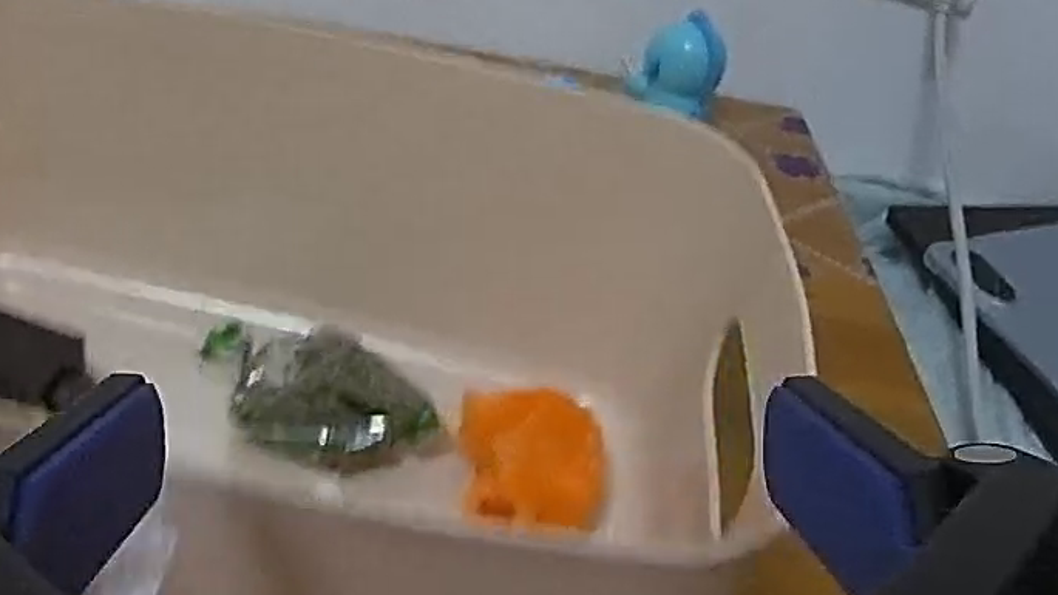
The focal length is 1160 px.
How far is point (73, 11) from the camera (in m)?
0.382
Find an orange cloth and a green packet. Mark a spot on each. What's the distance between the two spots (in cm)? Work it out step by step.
Orange cloth: pixel (535, 453), depth ≈ 35.7 cm
Green packet: pixel (334, 399), depth ≈ 35.7 cm
Offset across the image ≈ 6.6 cm
Depth offset = 35.7 - 35.7 = 0.0 cm
Total distance = √(offset across the image² + depth offset²) = √(6.6² + 0.0²) = 6.6 cm
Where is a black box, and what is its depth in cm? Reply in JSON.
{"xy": [13, 357], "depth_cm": 33.8}
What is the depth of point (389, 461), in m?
0.369
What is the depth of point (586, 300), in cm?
39.7
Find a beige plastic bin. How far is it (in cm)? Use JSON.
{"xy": [334, 125], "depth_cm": 39.0}
